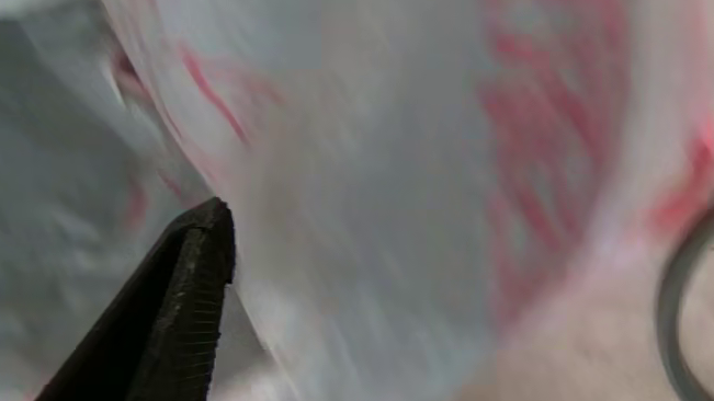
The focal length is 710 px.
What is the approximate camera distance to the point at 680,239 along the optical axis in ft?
1.381

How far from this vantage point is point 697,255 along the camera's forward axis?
1.386 ft

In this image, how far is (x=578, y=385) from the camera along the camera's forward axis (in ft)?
1.604

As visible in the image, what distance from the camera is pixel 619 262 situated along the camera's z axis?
437mm

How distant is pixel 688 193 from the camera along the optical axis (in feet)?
1.334

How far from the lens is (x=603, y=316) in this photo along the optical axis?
45.8 centimetres

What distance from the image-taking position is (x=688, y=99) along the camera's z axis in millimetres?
380

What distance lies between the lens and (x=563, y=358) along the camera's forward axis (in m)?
0.482

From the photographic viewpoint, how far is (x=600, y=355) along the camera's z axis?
474mm
